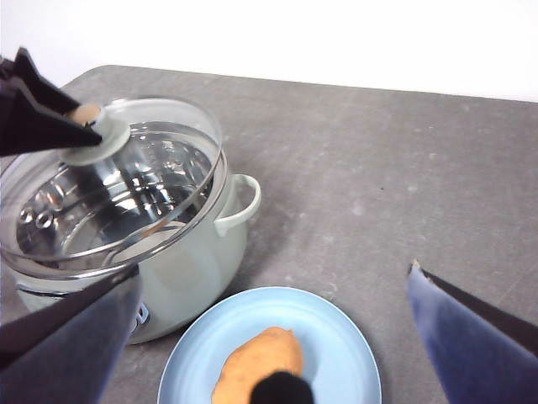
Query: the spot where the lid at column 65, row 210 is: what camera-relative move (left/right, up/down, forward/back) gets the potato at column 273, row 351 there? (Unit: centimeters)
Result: 24 left; 12 up; 12 forward
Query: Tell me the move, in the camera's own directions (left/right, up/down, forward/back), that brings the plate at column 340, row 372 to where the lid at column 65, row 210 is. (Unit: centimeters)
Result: 31 left; 15 up; 8 forward
